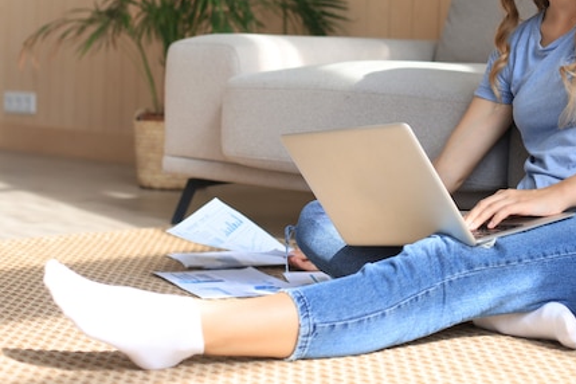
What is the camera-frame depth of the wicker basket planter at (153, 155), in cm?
387.5
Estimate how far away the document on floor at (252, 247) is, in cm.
234.6
